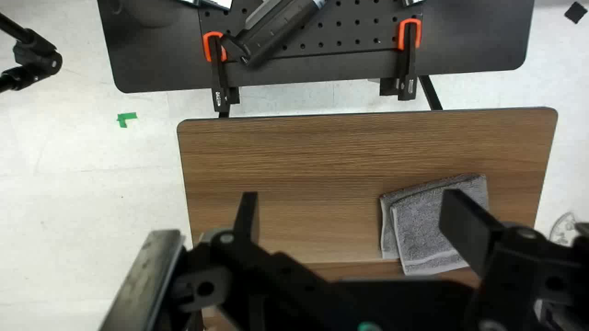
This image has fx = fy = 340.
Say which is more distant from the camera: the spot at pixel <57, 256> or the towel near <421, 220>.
The spot at pixel <57, 256>
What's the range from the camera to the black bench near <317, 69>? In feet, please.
1.6 feet
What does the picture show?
A robot's black gripper is above a wooden surface with a folded grey towel on it, next to a black bench with orange-and-black clamps, on a pale floor.
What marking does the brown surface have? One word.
Woodgrain
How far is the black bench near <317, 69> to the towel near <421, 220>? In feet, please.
1.1 feet
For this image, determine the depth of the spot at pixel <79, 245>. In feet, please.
4.4 feet
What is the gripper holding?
The gripper doesn't appear to be holding anything.
